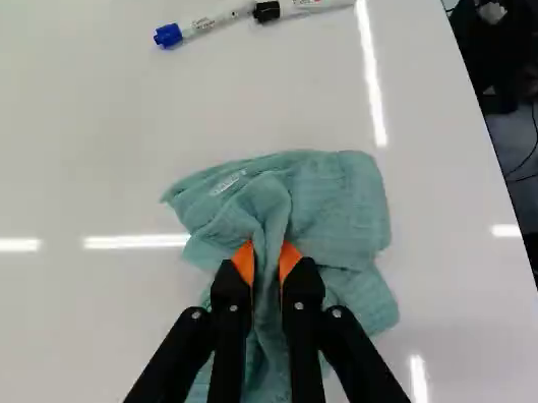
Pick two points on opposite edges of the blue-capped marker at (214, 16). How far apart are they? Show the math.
True span ≈ 12.4 cm
Endpoints: (154, 41), (255, 1)
Apparent span = √((255 - 154)² + (41 - 1)²) = 109 px
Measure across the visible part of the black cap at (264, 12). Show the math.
True span ≈ 3.0 cm
Endpoints: (253, 14), (279, 10)
Apparent span = √((279 - 253)² + (14 - 10)²) = 26 px
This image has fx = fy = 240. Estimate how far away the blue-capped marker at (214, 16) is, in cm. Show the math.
Distance = focal length · true span / apparent span = 240 · 12.4 / 109 = 27.3 cm
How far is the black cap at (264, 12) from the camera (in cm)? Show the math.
Distance = focal length · true span / apparent span = 240 · 3.0 / 26 = 27.7 cm
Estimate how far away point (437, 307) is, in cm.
20.5
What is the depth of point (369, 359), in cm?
10.0
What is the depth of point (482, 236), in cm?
21.8
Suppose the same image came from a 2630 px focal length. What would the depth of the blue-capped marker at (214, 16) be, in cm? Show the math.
Distance = focal length · true span / apparent span = 2630 · 12.4 / 109 = 299.2 cm
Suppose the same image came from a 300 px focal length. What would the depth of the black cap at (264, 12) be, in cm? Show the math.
Distance = focal length · true span / apparent span = 300 · 3.0 / 26 = 34.6 cm
